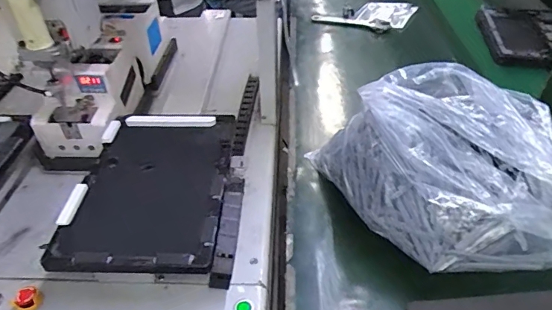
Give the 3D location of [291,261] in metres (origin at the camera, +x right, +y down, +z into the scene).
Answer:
(0.019, 0.130, 0.525)

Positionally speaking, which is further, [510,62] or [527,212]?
[510,62]

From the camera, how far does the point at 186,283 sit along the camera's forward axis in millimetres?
546

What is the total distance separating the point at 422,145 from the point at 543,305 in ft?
0.684

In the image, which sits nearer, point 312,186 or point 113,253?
point 113,253

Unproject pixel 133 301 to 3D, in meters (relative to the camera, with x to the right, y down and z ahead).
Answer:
(-0.177, 0.182, 0.530)

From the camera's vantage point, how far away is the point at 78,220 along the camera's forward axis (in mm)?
523

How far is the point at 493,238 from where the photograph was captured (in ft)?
1.513

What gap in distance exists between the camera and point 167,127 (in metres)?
0.663

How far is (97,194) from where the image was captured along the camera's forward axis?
0.559 metres

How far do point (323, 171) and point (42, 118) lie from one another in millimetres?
426

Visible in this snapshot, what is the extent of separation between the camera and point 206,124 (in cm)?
67.0

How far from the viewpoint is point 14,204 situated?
2.101ft

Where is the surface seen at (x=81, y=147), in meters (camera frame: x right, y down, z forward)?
(-0.307, -0.012, 0.675)

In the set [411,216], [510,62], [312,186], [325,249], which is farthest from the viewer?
[510,62]

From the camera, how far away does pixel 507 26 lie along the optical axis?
0.995 m

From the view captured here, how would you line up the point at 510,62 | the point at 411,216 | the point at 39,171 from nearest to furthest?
the point at 411,216 < the point at 39,171 < the point at 510,62

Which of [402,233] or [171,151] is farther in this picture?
[171,151]

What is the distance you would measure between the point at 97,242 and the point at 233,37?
64.0 cm

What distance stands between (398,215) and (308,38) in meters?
0.684

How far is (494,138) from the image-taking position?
1.385 ft

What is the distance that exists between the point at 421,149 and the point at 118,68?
47.1cm

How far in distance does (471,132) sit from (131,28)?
612 mm
